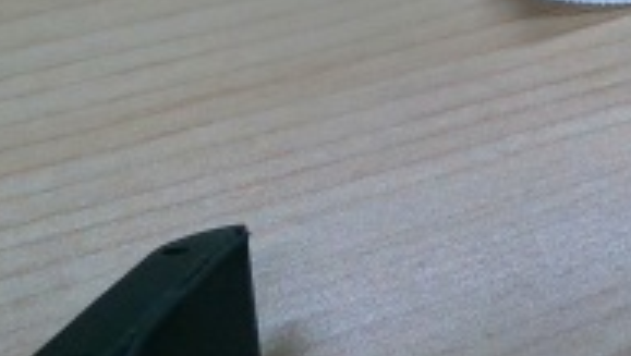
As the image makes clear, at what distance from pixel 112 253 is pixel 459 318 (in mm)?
57

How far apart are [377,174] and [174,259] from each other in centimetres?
4.6

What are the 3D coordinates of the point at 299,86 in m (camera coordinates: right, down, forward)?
(-0.002, -0.017, 0.135)

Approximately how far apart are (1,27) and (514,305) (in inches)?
4.41

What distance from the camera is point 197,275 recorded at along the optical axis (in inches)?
3.22

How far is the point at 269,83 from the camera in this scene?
136 millimetres

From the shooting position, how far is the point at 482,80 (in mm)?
129

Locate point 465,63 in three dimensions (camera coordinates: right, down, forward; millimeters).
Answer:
(28, -21, 132)

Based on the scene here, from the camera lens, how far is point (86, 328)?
0.242ft

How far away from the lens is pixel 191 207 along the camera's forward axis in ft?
0.410

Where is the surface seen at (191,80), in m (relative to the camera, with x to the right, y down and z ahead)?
(-0.022, -0.018, 0.139)

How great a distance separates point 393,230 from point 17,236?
0.061 meters

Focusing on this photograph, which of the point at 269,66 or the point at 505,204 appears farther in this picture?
the point at 269,66

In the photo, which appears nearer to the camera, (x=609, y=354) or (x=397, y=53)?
(x=609, y=354)

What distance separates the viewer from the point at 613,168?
11.5cm

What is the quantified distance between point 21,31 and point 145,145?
3.9 cm

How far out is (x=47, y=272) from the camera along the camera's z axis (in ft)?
0.403

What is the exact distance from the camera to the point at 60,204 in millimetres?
129

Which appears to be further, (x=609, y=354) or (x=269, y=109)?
(x=269, y=109)

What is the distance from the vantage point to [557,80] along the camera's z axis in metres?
0.126
